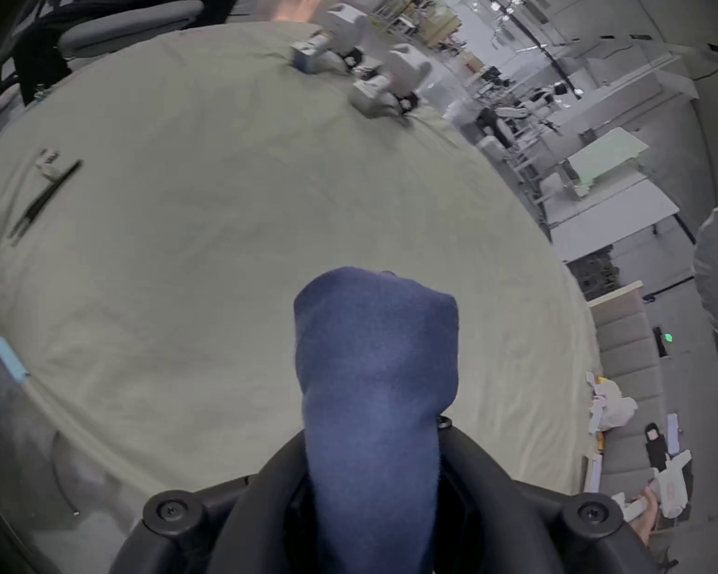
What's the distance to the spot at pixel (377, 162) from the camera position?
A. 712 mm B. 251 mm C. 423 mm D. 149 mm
C
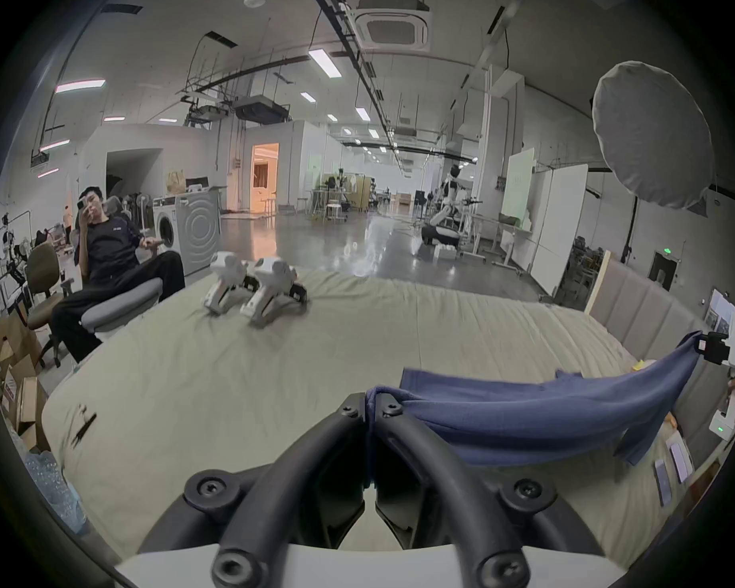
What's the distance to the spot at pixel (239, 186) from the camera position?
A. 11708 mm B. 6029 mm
B
